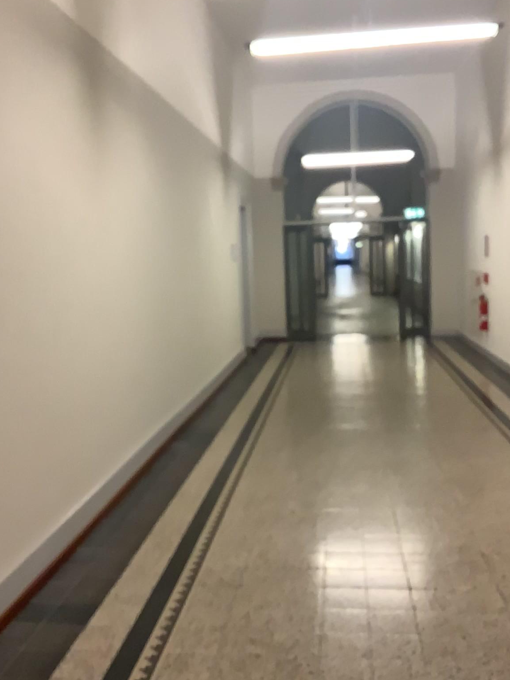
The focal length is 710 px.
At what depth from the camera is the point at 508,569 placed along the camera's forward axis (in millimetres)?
3487

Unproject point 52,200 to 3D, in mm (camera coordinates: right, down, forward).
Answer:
(-1082, -750, 3795)

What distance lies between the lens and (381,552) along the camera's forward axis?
371cm

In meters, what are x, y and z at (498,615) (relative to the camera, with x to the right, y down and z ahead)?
(1.03, 1.16, 3.06)

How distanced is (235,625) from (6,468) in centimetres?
122

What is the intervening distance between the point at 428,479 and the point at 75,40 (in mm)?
3567

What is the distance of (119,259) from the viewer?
16.2 ft

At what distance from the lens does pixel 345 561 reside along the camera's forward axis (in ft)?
11.9

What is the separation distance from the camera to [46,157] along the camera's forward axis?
12.2 feet

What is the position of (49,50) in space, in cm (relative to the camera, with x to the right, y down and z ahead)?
(-111, -156, 378)

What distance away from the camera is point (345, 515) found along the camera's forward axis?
4.24 meters

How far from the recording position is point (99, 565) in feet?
12.0

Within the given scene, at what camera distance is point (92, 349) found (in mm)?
4401

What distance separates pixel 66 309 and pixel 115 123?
158 cm

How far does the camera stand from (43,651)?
9.51ft

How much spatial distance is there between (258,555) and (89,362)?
1.53m
